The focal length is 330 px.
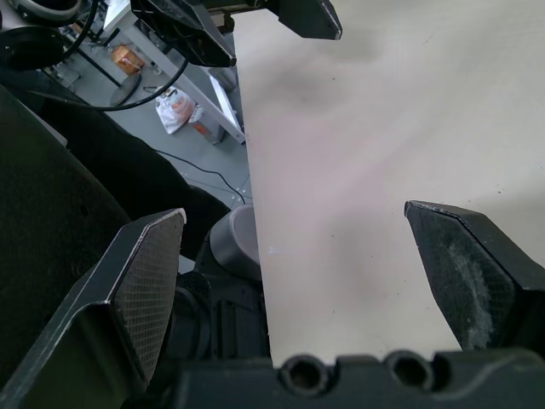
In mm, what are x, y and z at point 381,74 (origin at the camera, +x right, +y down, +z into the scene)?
(70, -81, 206)

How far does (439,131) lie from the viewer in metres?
0.163

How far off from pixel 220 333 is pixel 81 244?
153mm

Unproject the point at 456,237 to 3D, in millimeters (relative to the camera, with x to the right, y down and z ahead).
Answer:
(43, 8, 76)

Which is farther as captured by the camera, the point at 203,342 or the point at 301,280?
the point at 203,342

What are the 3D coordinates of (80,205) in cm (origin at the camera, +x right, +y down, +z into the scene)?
(-11.0, 0.1, 18.9)

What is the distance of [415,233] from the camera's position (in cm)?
10.1

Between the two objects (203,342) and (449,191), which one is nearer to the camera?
(449,191)

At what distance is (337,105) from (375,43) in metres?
0.054

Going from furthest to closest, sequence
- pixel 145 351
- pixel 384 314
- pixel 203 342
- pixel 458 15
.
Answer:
pixel 203 342 → pixel 458 15 → pixel 384 314 → pixel 145 351

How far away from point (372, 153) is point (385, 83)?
53 millimetres

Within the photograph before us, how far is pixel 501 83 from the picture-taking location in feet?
0.514

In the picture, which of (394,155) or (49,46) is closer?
(394,155)

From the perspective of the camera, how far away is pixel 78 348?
57 millimetres

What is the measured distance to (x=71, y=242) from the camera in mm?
175

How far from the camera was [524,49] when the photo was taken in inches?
6.25

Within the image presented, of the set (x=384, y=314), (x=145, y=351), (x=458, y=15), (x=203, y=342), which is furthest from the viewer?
(x=203, y=342)

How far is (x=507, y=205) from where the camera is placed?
0.130 m

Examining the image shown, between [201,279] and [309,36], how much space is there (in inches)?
9.43

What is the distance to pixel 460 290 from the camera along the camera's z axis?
75mm

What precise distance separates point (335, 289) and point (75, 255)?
137 mm

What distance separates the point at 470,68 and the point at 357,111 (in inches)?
2.47

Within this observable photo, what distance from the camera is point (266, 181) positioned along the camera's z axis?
0.723 ft
